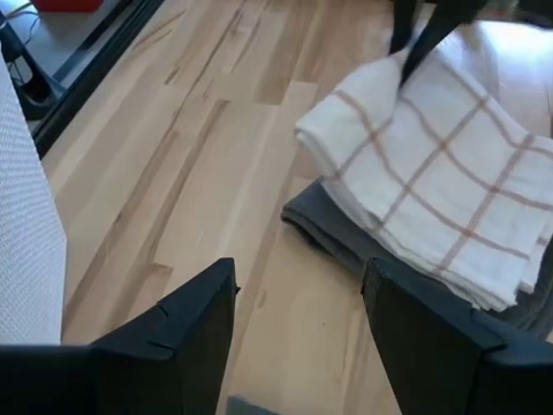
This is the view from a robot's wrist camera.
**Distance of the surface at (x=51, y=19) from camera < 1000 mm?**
No.

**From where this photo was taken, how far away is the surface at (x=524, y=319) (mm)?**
309 mm.

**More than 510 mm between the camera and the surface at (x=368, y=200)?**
No.

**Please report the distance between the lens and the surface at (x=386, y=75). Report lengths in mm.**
307 mm.

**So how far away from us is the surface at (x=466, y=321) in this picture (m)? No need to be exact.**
0.07 m.

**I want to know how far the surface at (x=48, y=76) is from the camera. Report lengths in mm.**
1705 mm.

